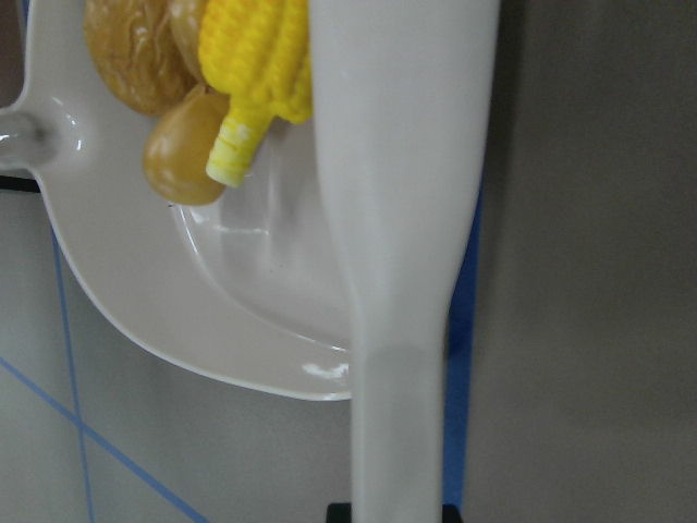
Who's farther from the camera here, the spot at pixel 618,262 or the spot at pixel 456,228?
It's the spot at pixel 618,262.
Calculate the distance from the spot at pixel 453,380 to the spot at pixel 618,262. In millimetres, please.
Looks like 79 millimetres.
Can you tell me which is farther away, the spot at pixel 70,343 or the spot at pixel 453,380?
The spot at pixel 70,343 is further.
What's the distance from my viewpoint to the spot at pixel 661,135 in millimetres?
Roughly 143 millimetres from the viewpoint.
